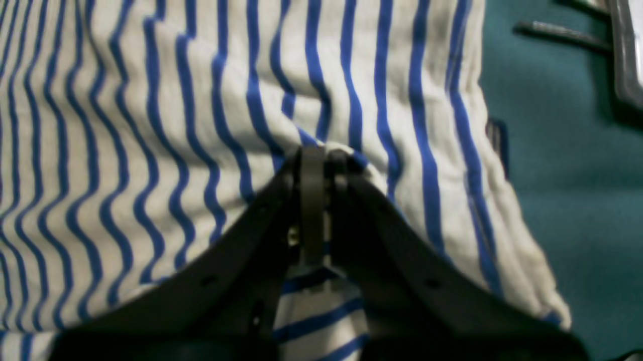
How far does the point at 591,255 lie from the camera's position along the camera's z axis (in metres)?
0.12

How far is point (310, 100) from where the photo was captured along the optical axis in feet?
0.43

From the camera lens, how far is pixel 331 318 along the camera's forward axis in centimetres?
11.7

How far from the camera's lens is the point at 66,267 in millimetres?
143

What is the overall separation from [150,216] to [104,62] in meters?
0.08

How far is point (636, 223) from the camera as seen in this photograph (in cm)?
11.8

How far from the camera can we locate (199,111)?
5.30 inches

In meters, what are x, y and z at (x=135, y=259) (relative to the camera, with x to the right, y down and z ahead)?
(-0.095, 0.040, 0.139)

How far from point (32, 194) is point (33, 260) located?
36 millimetres

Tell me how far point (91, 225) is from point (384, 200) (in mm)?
150

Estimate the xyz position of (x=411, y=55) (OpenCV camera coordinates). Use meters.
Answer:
(0.042, -0.059, 0.128)

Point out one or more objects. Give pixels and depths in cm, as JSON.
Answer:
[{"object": "teal table cover", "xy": [567, 176], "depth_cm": 12.2}, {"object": "small dark label", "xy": [497, 146], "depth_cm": 12.5}, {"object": "T-shirt", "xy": [151, 126], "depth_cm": 13.7}]

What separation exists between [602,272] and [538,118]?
73 millimetres

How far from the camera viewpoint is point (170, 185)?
13.8 centimetres

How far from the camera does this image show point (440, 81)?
0.410 ft
